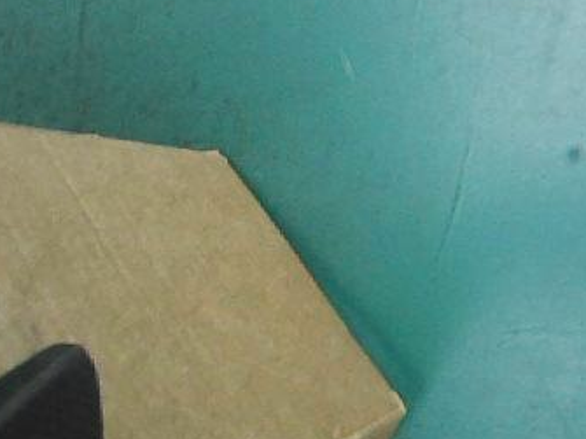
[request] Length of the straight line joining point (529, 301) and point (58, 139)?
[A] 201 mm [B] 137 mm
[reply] [B] 137 mm
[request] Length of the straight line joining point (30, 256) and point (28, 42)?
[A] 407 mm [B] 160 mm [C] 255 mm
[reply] [B] 160 mm
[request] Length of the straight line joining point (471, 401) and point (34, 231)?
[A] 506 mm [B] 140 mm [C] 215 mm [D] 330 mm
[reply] [B] 140 mm
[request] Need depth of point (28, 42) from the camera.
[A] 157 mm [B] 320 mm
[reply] [B] 320 mm
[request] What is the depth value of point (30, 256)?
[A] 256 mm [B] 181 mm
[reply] [B] 181 mm
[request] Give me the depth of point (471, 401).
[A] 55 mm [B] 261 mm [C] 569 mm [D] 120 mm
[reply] [B] 261 mm
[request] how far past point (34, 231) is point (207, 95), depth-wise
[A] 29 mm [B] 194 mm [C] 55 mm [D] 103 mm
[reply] [D] 103 mm
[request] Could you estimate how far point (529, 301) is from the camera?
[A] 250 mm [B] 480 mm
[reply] [A] 250 mm
